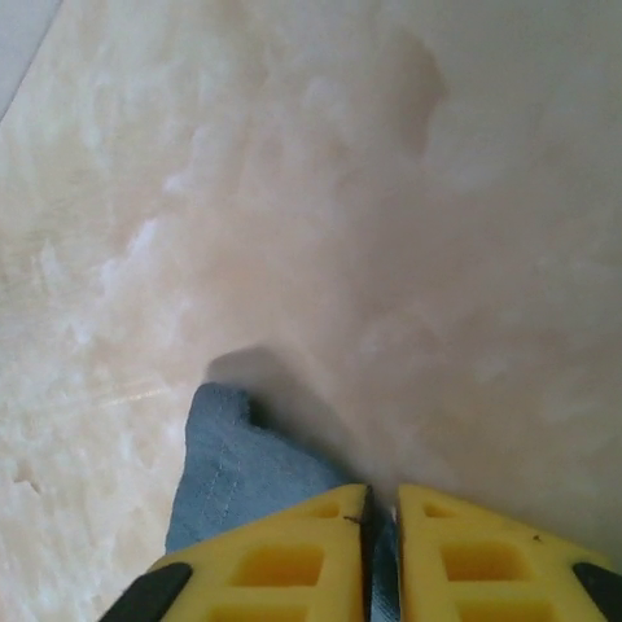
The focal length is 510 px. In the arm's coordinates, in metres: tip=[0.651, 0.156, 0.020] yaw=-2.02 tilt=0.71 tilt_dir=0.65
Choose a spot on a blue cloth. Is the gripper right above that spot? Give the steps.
Blue cloth: at (245, 472)
Spot straight below the gripper: (390, 503)
Gap right in the picture ≈ -0.034 m
Gap up in the picture ≈ -0.001 m
Picture right, in the arm's axes = (cos(yaw), sin(yaw)) = (cos(-2.02), sin(-2.02)) = (-0.434, -0.901)
Picture up, in the arm's axes = (-sin(yaw), cos(yaw)) = (0.901, -0.434)
Move = gap right × picture right + gap up × picture up = -0.034 × (-0.434, -0.901) + (-0.001) × (0.901, -0.434) = (0.014, 0.031) m
New position = tip + move = (0.651, 0.156) + (0.014, 0.031) = (0.665, 0.187) m
Length of the move = √(0.014² + 0.031²) = 0.034 m
Lined up (within 0.02 m)? 0.034 ≥ 0.02, so no
